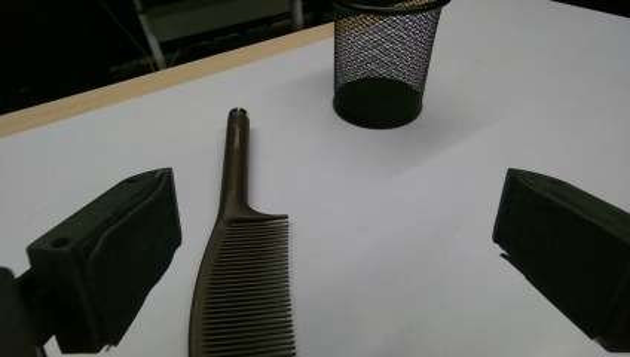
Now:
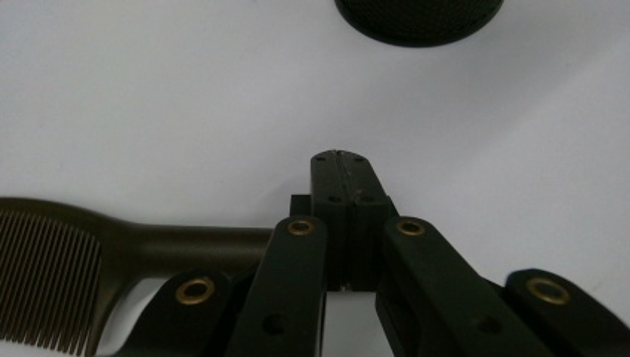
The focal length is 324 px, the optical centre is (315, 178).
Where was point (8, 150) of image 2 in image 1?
[145, 158]
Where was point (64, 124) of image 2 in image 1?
[178, 148]
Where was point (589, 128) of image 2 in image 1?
[459, 166]
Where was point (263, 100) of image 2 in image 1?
[291, 145]
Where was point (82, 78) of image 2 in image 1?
[190, 129]
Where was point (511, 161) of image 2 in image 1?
[419, 176]
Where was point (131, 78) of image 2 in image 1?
[218, 131]
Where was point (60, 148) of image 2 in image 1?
[175, 158]
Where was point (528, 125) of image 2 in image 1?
[429, 163]
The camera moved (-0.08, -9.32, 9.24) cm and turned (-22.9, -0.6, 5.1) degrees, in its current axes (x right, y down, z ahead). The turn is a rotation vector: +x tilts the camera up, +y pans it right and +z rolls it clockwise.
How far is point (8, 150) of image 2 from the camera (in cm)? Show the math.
Match in image 1: (145, 158)
Lens distortion: small
Without the rotation = (145, 158) rotated by (22.9, 0.6, -5.1) degrees = (125, 35)
Shift in x = 125 - 8 = 117 px
Pixels from centre = 125 - 315 = -190 px
Depth = (focal length × move right - pixels from centre × move ahead) / shift = (324 × (-0.08) - (-190) × 9.24) / 117 = (-25.92 - (-1755.6)) / 117 = 1729.68 / 117 = 14.8 cm
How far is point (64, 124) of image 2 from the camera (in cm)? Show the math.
Match in image 1: (178, 148)
Lens distortion: small
Without the rotation = (178, 148) rotated by (22.9, 0.6, -5.1) degrees = (157, 20)
Shift in y = 20 - 124 = -104 px
Pixels from centre = 20 - 178 = -158 px
Depth = (focal length × move down - pixels from centre × move ahead) / shift = (324 × (-9.32) - (-158) × 9.24) / (-104) = (-3019.68 - (-1459.92)) / (-104) = -1559.76 / (-104) = 15.0 cm
